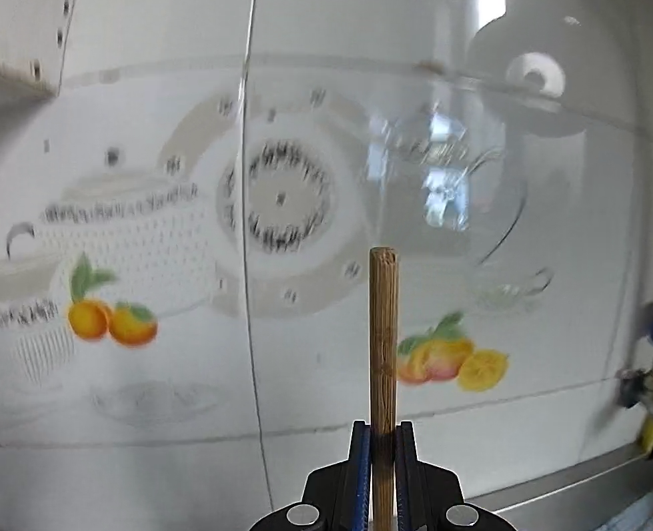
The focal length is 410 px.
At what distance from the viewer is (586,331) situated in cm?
31.4

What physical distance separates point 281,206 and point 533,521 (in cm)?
38.8

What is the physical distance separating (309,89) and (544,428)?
0.35m

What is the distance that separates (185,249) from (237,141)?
0.235ft

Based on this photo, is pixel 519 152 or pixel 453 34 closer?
pixel 453 34

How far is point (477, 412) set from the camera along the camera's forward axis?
30.7cm

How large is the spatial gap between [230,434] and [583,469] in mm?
371

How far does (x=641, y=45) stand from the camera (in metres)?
0.27

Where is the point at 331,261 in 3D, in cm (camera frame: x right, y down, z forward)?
(0.3, -0.3, 26.1)

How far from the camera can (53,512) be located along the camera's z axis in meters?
0.26

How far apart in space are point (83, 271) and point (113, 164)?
0.224ft

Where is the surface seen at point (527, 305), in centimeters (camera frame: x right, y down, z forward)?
(15.7, 2.9, 29.5)

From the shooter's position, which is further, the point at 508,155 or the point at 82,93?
the point at 508,155

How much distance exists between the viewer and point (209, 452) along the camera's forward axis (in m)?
0.27

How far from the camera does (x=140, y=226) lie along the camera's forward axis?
0.23 metres

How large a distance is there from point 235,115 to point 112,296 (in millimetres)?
134

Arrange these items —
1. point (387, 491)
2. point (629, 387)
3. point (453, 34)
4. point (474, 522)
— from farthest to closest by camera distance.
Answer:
point (629, 387) > point (453, 34) > point (387, 491) > point (474, 522)

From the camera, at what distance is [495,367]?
0.990 feet

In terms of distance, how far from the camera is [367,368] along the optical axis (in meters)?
0.28

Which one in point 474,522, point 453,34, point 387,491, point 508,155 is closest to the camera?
point 474,522

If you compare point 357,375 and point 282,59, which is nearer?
point 282,59

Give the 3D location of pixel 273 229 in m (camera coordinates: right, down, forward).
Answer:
(-0.033, -0.022, 0.250)

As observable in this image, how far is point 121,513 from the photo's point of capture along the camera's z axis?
0.27 m
